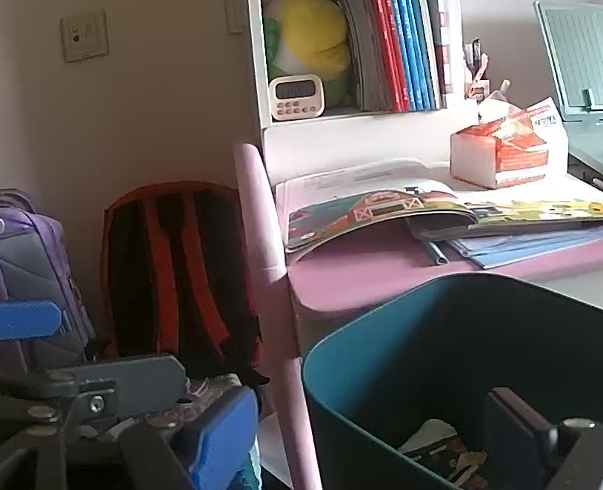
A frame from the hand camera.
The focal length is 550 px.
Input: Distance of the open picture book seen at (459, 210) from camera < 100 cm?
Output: Yes
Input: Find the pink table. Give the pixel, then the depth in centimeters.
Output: (385, 277), 49 cm
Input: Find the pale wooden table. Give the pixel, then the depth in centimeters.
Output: I can't see the pale wooden table here.
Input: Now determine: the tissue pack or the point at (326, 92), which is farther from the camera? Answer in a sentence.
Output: Seen from the camera, of the tissue pack and the point at (326, 92) the further one is the point at (326, 92).
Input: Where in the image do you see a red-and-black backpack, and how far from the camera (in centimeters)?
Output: (178, 262), 93 cm
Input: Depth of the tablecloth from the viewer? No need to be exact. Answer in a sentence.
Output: I don't see any tablecloth in this image.
